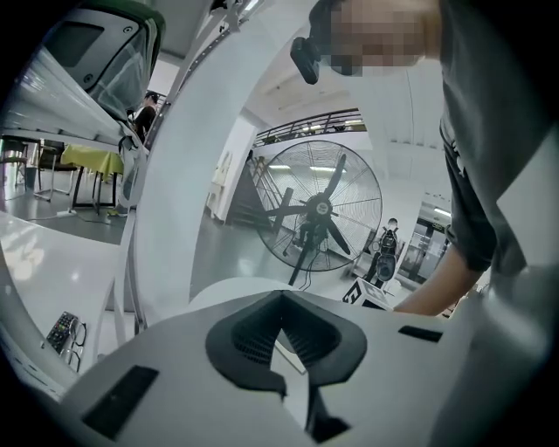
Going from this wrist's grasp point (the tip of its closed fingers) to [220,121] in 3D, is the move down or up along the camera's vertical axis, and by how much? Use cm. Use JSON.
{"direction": "up", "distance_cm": 41.3}

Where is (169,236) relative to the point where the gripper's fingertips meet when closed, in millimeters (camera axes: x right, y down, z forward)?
(-401, -5, 282)

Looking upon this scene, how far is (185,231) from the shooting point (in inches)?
17.10

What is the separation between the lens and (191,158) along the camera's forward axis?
35.6 cm

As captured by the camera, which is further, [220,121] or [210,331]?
[220,121]

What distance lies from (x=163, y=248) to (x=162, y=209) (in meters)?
0.149

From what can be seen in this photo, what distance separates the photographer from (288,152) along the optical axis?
2.317 feet

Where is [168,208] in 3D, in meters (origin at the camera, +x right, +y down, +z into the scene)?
(-0.366, -0.048, 0.356)

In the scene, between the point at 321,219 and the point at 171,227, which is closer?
the point at 171,227

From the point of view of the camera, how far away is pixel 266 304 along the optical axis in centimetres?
8.0

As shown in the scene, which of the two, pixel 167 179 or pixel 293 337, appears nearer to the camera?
pixel 293 337

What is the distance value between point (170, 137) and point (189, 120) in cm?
7.7

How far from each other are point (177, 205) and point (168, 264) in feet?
0.786

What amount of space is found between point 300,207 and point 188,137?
60.8 cm

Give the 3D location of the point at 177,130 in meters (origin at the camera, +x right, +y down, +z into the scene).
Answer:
(-0.298, -0.271, 0.280)

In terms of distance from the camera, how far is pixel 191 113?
28.4 cm

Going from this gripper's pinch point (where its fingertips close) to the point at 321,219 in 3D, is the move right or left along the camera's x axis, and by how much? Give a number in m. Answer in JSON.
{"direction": "right", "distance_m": 0.236}

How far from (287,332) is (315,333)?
0.035 m

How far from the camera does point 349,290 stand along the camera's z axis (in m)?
0.229

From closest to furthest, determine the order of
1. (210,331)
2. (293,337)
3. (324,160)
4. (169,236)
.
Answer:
(210,331)
(293,337)
(169,236)
(324,160)

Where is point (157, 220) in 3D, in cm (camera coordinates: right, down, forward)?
(-40.0, -0.7, 34.1)

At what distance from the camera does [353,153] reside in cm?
65.6

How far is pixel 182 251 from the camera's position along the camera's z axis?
446 mm

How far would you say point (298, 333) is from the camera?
7.4cm

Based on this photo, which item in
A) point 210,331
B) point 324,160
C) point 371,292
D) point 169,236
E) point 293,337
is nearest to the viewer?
point 210,331

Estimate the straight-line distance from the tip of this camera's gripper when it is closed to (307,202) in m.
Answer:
0.660

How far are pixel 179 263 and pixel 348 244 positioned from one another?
871 millimetres
